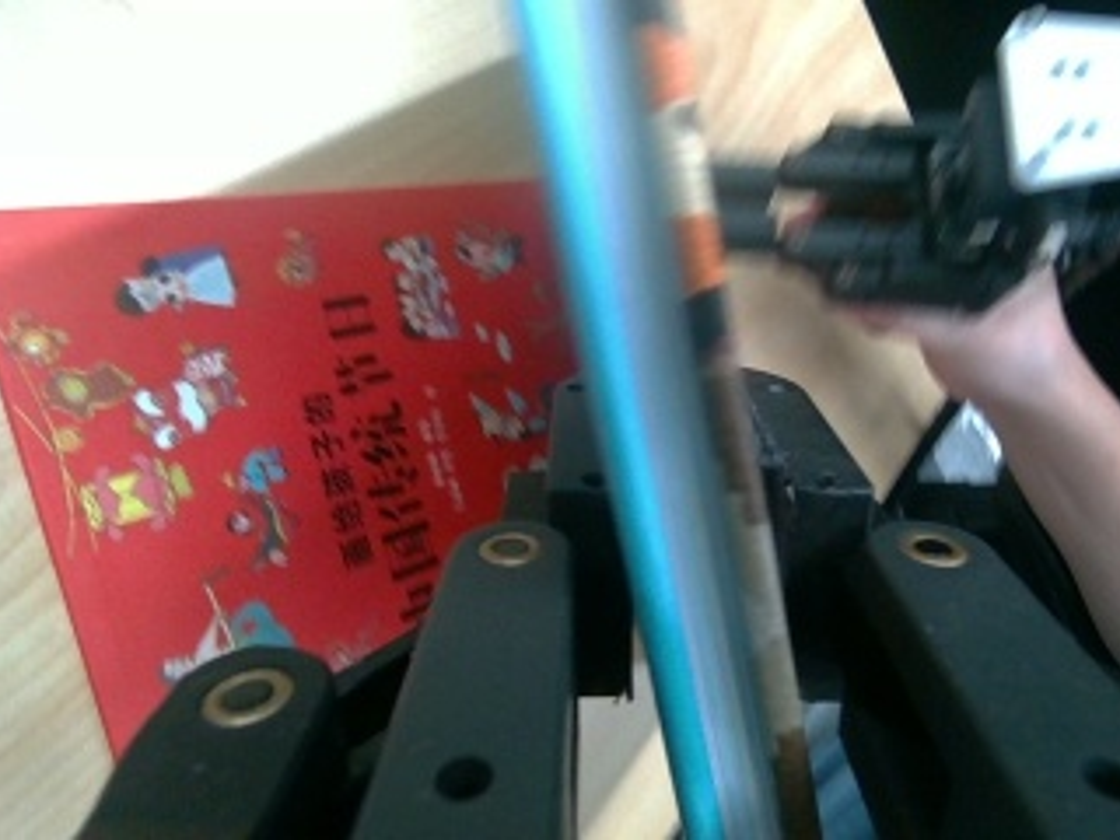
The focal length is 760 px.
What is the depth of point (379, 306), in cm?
24.4
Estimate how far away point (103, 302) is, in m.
0.20
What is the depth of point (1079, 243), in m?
0.25
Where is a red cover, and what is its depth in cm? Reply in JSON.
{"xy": [281, 358], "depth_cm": 22.5}
